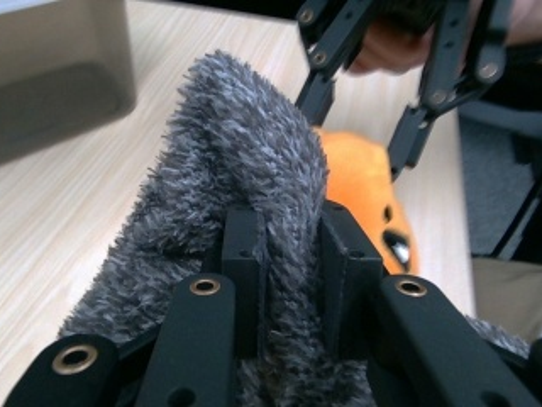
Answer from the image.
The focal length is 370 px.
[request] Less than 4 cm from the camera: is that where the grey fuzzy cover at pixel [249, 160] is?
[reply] No.
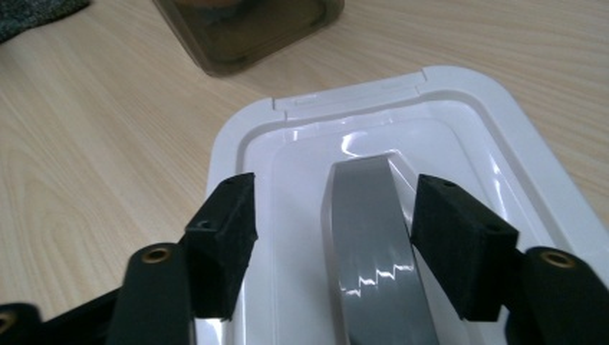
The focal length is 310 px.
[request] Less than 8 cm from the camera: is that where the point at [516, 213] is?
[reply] No.
